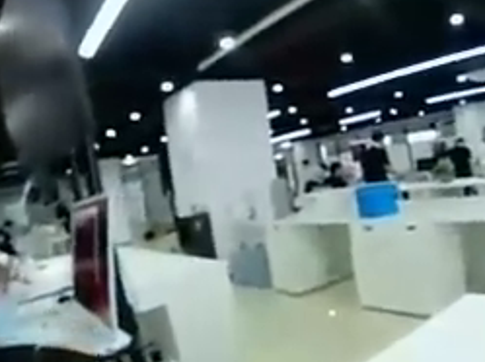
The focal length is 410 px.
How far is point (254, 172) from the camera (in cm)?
496.4
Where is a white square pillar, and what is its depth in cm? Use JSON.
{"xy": [219, 146], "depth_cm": 474.0}
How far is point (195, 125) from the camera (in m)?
4.614
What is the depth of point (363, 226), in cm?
304.2
